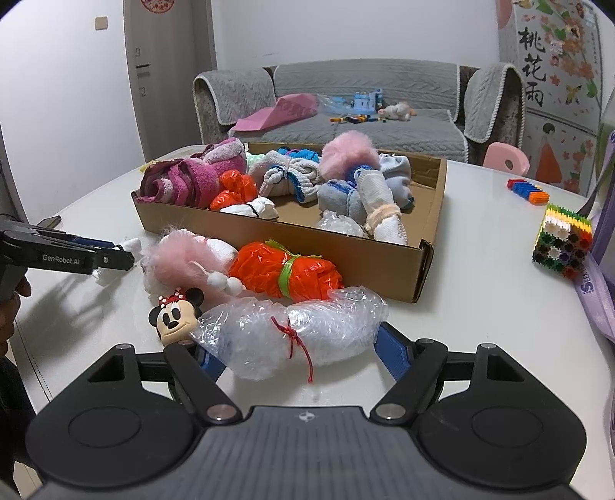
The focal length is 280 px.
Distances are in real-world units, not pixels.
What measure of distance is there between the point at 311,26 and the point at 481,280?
1991 millimetres

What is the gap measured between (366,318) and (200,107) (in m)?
1.659

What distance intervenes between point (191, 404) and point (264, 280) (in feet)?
0.373

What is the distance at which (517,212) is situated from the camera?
297 mm

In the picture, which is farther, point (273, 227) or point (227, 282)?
point (273, 227)

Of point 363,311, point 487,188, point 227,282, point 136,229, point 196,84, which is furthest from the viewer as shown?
point 196,84

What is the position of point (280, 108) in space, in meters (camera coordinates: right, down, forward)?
(-0.120, -0.730, 1.216)

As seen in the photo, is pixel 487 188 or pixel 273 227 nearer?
pixel 273 227

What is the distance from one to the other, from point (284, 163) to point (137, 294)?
0.209 metres

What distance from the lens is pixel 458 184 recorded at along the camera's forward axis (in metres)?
0.375

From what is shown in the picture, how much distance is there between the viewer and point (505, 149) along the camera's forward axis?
643 millimetres

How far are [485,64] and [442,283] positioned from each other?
1.772 m

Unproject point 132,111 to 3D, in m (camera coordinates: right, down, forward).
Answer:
(-1.048, -0.919, 1.331)

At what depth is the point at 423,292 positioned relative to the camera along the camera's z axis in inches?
7.94

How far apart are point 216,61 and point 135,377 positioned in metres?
2.468

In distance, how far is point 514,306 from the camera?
0.583ft

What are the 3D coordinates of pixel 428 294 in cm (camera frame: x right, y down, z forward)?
(9.1, 2.3, 20.0)

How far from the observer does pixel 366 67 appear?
4.533ft

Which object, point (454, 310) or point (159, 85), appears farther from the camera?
point (159, 85)

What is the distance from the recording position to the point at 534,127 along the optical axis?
0.871 m

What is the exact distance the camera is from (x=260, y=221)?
8.24 inches

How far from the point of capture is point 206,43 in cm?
164.0

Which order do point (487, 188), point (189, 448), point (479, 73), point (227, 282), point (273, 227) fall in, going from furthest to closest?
point (479, 73)
point (487, 188)
point (273, 227)
point (227, 282)
point (189, 448)
